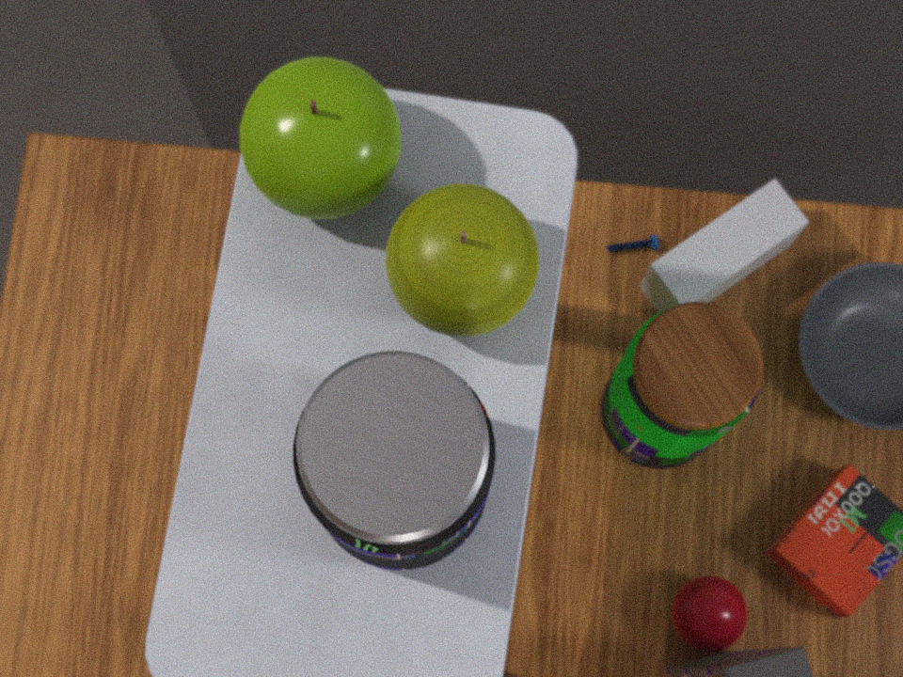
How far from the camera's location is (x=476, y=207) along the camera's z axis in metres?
0.598

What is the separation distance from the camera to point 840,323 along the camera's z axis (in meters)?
0.918

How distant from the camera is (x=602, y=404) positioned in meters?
0.893

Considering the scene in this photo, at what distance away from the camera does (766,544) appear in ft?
2.930

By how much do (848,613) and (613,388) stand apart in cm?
18.7

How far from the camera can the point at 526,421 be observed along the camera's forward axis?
0.635m

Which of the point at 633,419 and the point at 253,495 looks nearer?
the point at 253,495

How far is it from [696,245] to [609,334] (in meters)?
0.080

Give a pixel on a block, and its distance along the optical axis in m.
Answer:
[725,249], 0.878 m

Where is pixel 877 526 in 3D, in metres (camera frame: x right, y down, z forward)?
(0.244, 0.107, 0.865)

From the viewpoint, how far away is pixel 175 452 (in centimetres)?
90.2

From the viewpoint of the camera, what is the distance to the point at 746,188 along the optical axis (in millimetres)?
1610

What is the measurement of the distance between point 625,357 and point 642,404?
0.031m

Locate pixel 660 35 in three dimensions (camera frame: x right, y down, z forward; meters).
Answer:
(0.173, -0.251, 1.252)

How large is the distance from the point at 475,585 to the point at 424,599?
0.85 inches

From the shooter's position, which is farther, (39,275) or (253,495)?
(39,275)

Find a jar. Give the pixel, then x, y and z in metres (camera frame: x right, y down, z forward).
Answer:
(395, 459), at (-0.019, 0.041, 0.517)

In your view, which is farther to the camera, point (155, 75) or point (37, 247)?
point (155, 75)

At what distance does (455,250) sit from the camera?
591 mm
